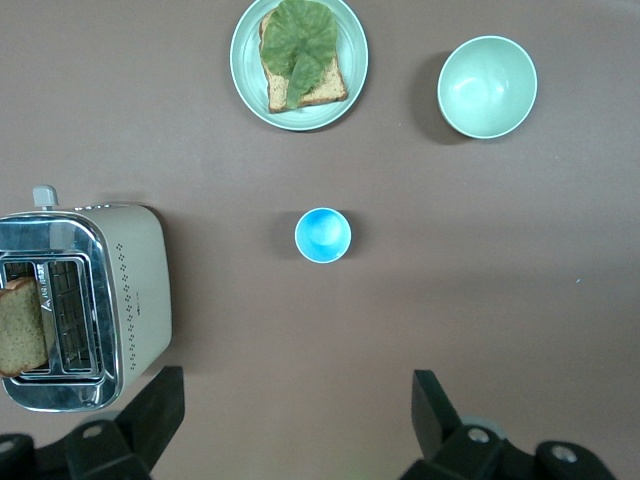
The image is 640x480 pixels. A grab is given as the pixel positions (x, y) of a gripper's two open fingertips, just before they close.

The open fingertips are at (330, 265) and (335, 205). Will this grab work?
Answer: Yes

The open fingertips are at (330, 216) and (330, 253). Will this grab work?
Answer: No

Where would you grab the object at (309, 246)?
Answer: [[299, 214], [333, 264]]

